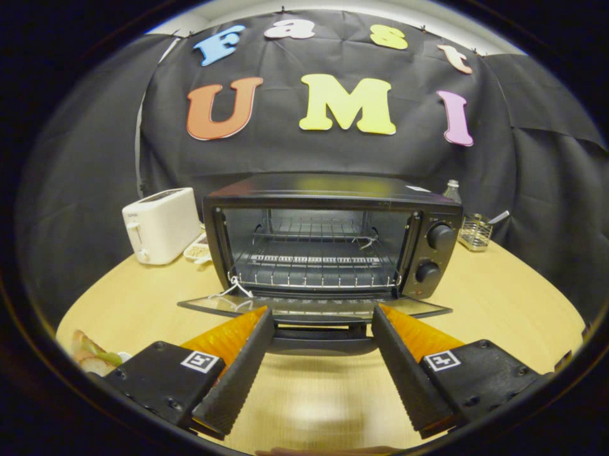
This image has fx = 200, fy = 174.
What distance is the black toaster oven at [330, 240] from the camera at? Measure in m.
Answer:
approx. 0.476 m
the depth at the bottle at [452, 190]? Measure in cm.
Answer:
approx. 41.0 cm
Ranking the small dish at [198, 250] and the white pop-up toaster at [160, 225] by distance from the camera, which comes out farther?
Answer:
the small dish
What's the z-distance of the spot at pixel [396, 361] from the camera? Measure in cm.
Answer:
approx. 7.6 cm
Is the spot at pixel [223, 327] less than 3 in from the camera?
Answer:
no
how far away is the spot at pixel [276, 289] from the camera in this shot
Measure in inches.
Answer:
approx. 12.3 in
